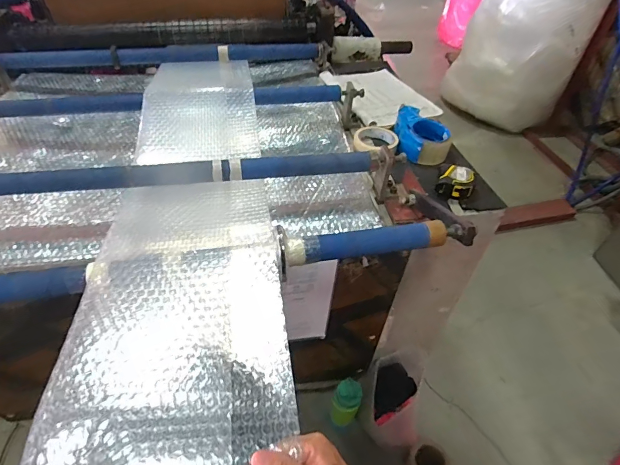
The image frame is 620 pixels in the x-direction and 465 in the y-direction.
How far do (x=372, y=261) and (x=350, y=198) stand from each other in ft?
0.414

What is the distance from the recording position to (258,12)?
111.8 cm

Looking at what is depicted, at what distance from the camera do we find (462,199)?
732 millimetres

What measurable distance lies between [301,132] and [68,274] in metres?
0.567

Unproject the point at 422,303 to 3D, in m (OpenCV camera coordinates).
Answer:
(0.283, 0.179, 1.001)

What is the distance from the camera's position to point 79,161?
0.763 m

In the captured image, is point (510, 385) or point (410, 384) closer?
point (410, 384)

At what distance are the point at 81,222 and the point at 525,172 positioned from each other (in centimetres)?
199.2

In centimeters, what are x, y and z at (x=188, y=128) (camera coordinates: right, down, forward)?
(-23.3, -20.0, 71.4)

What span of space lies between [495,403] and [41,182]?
1348 millimetres

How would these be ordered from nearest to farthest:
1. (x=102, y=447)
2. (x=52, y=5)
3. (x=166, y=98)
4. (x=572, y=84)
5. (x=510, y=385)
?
(x=102, y=447)
(x=166, y=98)
(x=52, y=5)
(x=510, y=385)
(x=572, y=84)

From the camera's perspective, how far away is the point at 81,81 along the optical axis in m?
1.012

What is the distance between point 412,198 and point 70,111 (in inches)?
32.78

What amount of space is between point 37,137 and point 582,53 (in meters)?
2.461

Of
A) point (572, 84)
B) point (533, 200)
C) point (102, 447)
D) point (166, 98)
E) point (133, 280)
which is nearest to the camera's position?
point (102, 447)

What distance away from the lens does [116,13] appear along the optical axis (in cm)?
105.1

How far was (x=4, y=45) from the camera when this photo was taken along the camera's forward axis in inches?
36.59

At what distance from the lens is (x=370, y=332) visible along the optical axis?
0.942m

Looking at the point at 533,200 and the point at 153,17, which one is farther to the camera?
the point at 533,200

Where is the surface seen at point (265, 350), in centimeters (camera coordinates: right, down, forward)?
(-4.7, 12.1, 40.0)

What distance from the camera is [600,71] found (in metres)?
2.141

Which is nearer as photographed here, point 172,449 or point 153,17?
point 172,449

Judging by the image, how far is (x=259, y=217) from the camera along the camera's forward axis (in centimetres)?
65.5
